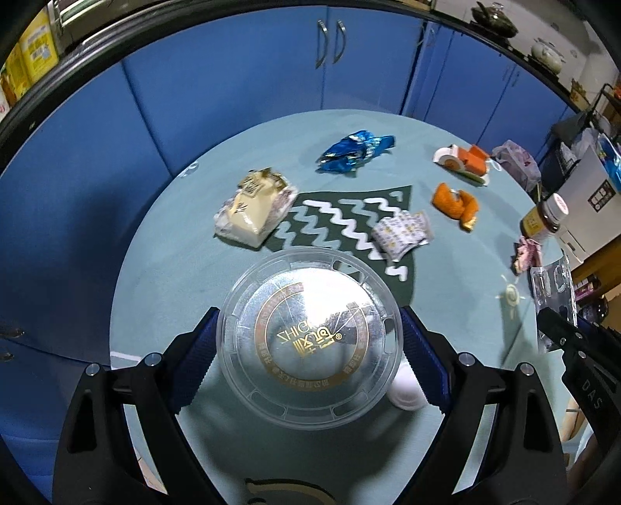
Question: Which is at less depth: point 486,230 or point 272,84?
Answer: point 486,230

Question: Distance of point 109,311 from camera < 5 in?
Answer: nope

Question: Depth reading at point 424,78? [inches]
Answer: about 40.6 in

